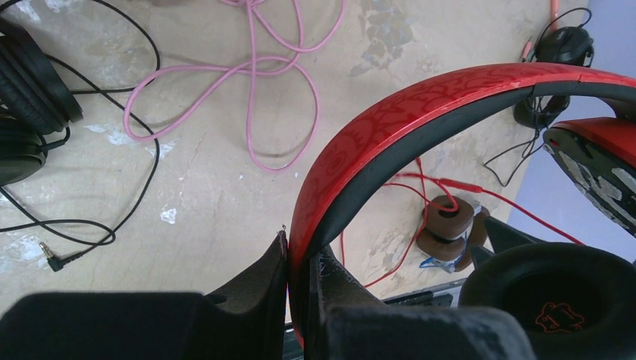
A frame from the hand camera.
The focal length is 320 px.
pixel [595, 134] depth from viewpoint (centimeters):
12.3
Euclidean pixel [228, 176]–pixel [583, 145] (centimeters):
30.9
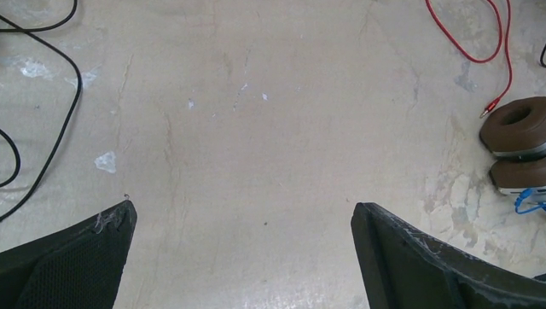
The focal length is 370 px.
pixel [280, 24] depth from viewpoint (centimeters):
37.2
Euclidean pixel [153, 213]–pixel [280, 24] (centimeters):
22.1
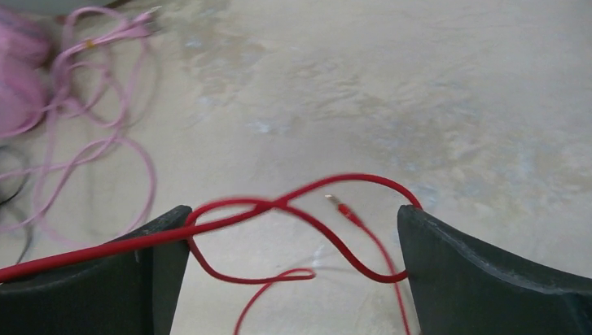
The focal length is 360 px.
pixel [278, 163] depth from viewpoint (centimeters):
33.1
Euclidean pixel [506, 163]–pixel [56, 220] (centimeters):
46.4
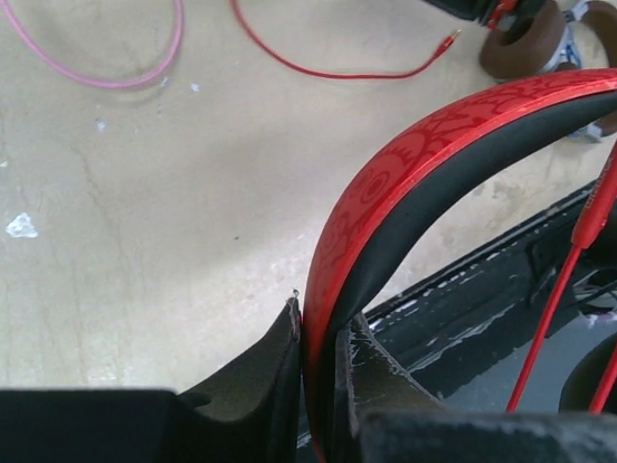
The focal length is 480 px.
pixel [95, 201] depth from viewpoint (centimeters):
35.3
Euclidean pixel [267, 233]–pixel [160, 24] (centimeters):
17.4
